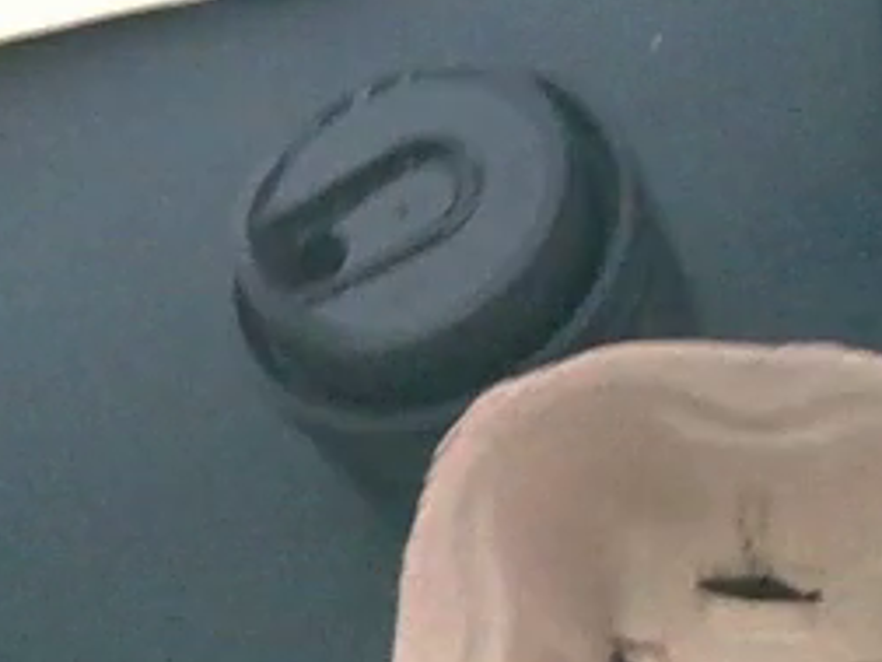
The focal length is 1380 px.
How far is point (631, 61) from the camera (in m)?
0.343
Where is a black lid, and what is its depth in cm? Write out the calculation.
Pixel: (425, 232)
Edges: (248, 317), (585, 162)
Size in pixels = √((585 − 248)² + (317 − 162)²) = 371 px
Real size ≈ 7.0 cm
Depth = focal length × real size / size in pixels = 1380 × 7.0 / 371 = 26.0 cm
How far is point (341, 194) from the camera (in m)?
0.277
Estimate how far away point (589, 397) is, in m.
0.228
